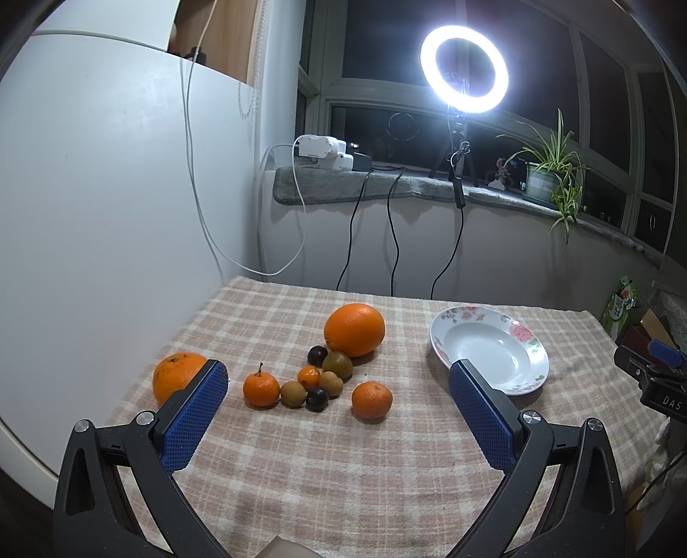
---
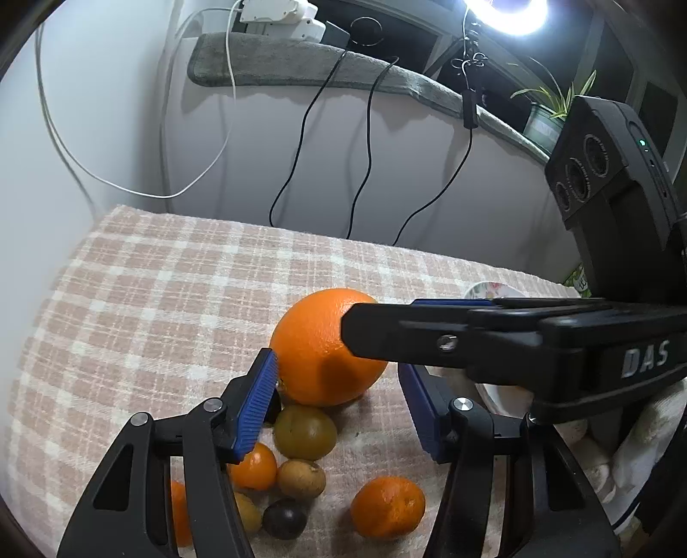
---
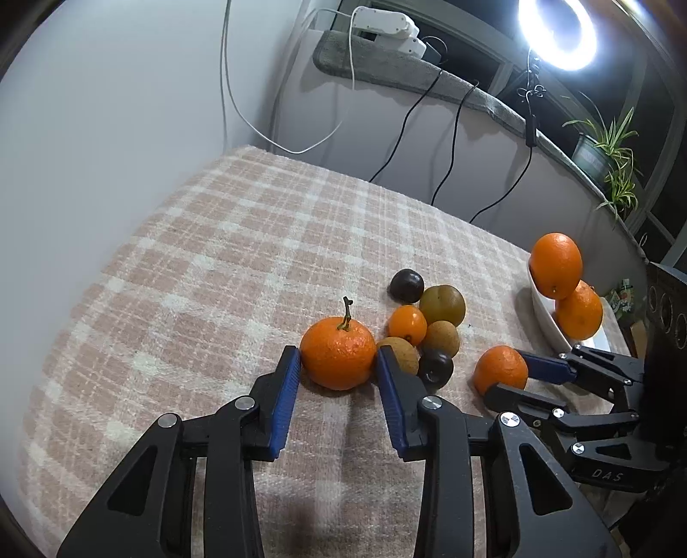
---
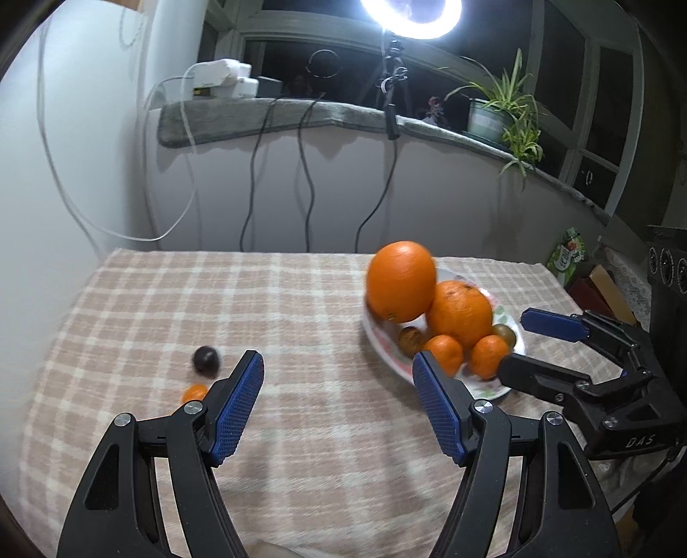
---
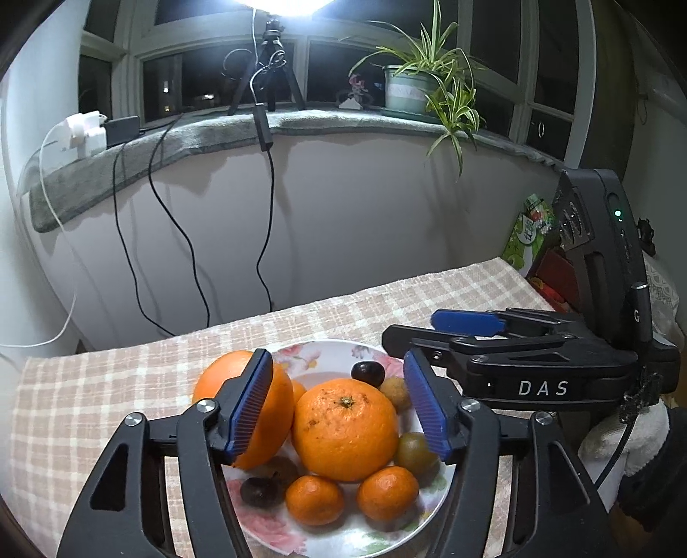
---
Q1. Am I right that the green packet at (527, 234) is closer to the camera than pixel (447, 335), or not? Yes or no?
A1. No

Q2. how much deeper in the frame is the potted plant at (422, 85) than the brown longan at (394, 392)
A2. ~19.8 centimeters

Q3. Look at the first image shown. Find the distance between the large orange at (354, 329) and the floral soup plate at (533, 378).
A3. ~23.6 centimeters

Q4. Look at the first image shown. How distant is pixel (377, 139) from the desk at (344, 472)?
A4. ~137.4 centimeters

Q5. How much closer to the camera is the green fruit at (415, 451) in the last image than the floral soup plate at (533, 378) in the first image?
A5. 10.3 centimeters

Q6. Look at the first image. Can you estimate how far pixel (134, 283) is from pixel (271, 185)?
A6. ~40.3 centimeters

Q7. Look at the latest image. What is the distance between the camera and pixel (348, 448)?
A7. ~13.1 centimeters

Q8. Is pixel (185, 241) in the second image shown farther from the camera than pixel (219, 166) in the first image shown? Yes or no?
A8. No

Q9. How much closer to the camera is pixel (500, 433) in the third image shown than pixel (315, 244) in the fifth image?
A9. 41.4 centimeters

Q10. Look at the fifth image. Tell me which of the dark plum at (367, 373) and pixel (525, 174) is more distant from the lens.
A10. Pixel (525, 174)

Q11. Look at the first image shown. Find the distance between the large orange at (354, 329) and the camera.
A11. ~29.8 centimeters

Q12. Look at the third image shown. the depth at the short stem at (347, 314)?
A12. ~12.6 centimeters

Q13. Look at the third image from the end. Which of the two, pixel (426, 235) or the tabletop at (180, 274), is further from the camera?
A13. Pixel (426, 235)

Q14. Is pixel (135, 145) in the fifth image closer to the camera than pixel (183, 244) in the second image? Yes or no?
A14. No

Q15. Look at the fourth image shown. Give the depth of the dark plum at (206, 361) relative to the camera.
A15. ~18.4 centimeters

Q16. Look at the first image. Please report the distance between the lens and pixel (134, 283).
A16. ~24.2 centimeters

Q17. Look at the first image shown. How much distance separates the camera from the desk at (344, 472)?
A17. ~18.3 centimeters

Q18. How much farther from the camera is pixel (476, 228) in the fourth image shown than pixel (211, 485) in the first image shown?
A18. 45.0 centimeters

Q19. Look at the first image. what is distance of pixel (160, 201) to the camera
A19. ~26.9 centimeters

